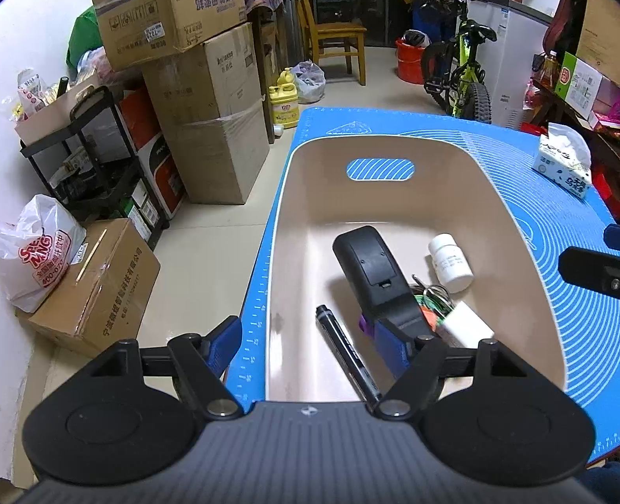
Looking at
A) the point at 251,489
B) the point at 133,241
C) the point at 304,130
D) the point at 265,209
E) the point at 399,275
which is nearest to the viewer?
the point at 251,489

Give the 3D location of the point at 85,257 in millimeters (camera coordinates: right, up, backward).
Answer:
(-660, -16, -679)

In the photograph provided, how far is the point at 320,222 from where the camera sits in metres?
0.369

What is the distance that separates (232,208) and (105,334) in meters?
0.663

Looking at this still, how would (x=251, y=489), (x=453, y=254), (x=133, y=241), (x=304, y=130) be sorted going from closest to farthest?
(x=251, y=489) → (x=453, y=254) → (x=304, y=130) → (x=133, y=241)

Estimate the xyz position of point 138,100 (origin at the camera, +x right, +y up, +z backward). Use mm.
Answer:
(-557, 494, -743)

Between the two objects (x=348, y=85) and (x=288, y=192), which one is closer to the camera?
(x=288, y=192)

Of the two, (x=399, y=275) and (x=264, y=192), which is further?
(x=264, y=192)

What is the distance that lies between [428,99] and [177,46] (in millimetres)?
1665

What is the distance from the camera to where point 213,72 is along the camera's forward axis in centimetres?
69.9

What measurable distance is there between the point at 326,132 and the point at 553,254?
452mm

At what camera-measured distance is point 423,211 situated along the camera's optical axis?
35.8 centimetres

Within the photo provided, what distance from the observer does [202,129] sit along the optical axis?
0.844 metres

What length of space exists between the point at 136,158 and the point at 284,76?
1.004 m

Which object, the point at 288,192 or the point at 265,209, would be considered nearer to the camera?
the point at 288,192

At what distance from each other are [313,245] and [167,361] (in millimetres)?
276

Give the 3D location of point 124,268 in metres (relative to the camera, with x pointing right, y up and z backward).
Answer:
(-0.540, -0.049, -0.730)

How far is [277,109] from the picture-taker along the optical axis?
4.412 feet

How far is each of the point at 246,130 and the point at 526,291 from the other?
1.029 m

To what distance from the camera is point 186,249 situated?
0.984 metres

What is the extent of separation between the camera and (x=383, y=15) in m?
2.197

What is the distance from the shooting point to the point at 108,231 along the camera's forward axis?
0.738 metres

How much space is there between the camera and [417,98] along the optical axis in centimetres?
166.3
